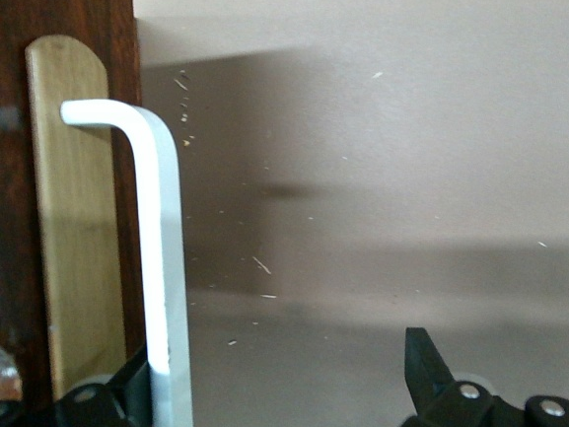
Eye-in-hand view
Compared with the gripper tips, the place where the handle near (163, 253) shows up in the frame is higher.
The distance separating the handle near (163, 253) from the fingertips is 0.077 m.
